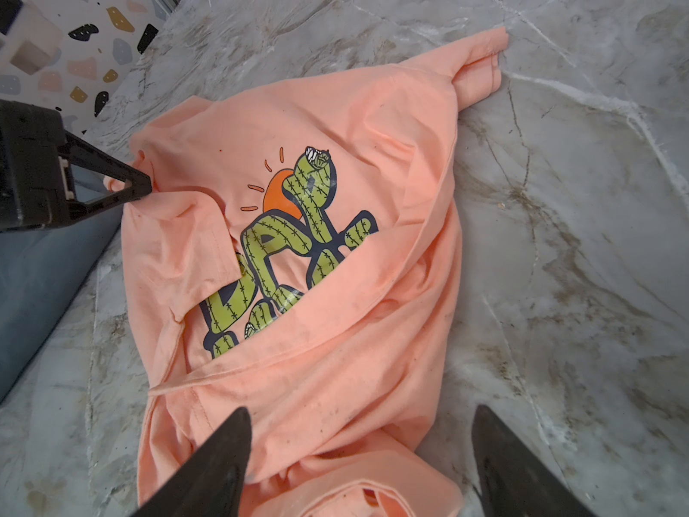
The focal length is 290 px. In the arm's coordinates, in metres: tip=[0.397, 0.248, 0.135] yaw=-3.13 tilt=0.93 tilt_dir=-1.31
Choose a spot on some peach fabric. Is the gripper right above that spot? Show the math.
Peach fabric: pixel (335, 378)
Spot straight below the gripper: (407, 409)
Gap right in the image ≈ -0.041 m
Gap up in the image ≈ 0.016 m
Image right, in the arm's axes = (cos(yaw), sin(yaw)) = (cos(-3.13), sin(-3.13)) = (-1.000, -0.012)
Image up, in the arm's axes = (-sin(yaw), cos(yaw)) = (0.012, -1.000)
Move = gap right * image right + gap up * image up = -0.041 * (-1.000, -0.012) + 0.016 * (0.012, -1.000) = (0.041, -0.016) m
New position = tip + move = (0.397, 0.248) + (0.041, -0.016) = (0.438, 0.232) m
Distance to move = sqrt(0.041^2 + (-0.016)^2) = 0.044 m
Lined up (within 0.02 m)? 0.044 >= 0.02, so no
